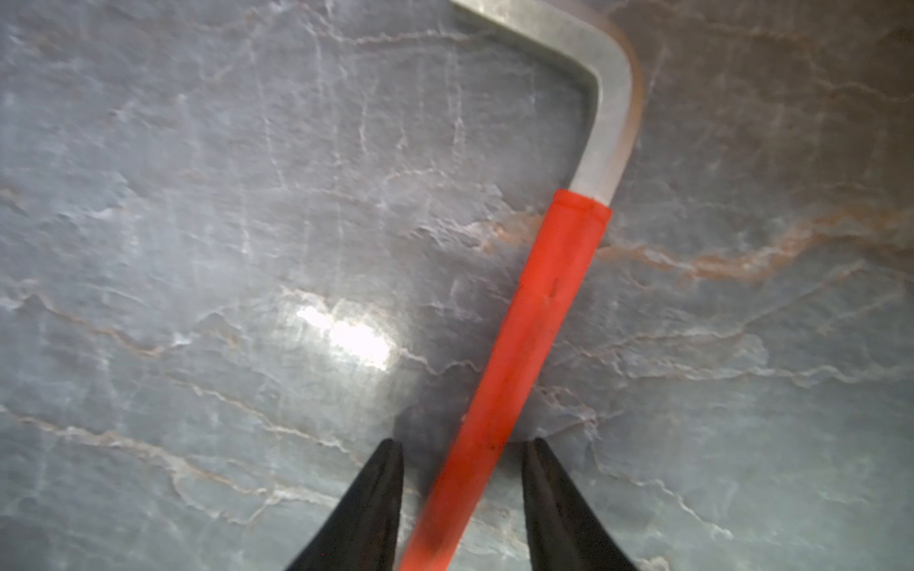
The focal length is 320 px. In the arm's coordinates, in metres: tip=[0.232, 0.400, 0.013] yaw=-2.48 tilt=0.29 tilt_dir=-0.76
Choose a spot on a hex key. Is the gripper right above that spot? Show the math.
Hex key: pixel (534, 320)
Spot straight below the gripper: (459, 462)
Gap right in the picture ≈ 0.018 m
Gap up in the picture ≈ 0.044 m
Picture right, in the arm's axes = (cos(yaw), sin(yaw)) = (cos(-2.48), sin(-2.48)) = (-0.789, -0.614)
Picture up, in the arm's axes = (-sin(yaw), cos(yaw)) = (0.614, -0.789)
Move = gap right × picture right + gap up × picture up = 0.018 × (-0.789, -0.614) + 0.044 × (0.614, -0.789) = (0.013, -0.046) m
Goal = tip + move = (0.232, 0.400) + (0.013, -0.046) = (0.245, 0.354) m
Length of the move = √(0.013² + (-0.046)²) = 0.048 m
Lined up (within 0.02 m)? 0.048 ≥ 0.02, so no
